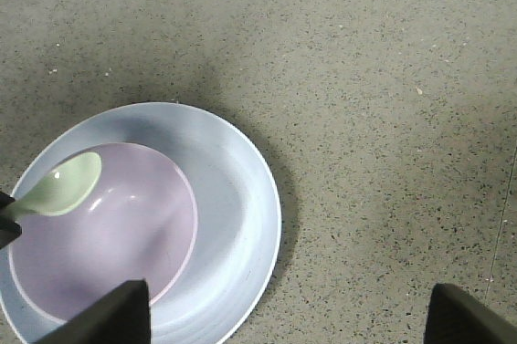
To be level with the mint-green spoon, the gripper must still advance 18.3 centimetres.
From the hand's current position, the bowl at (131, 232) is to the left.
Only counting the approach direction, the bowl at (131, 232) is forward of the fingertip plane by 23.7 centimetres.
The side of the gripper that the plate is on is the left.
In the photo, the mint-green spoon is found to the left of the gripper.
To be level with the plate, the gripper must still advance 20.2 centimetres.
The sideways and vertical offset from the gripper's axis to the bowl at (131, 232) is 13.0 centimetres left and 8.6 centimetres down.
